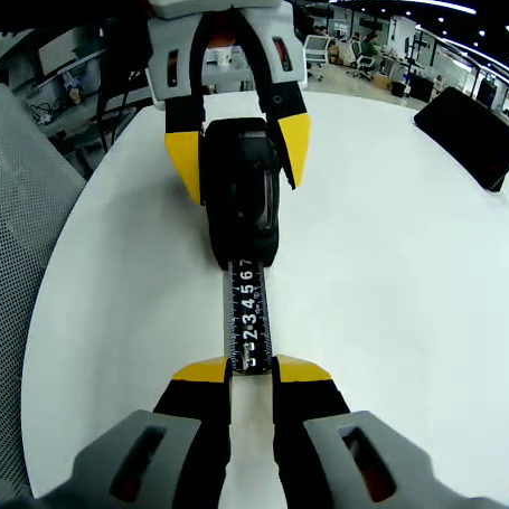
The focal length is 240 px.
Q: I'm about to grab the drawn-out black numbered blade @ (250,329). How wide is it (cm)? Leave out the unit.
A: 2.2
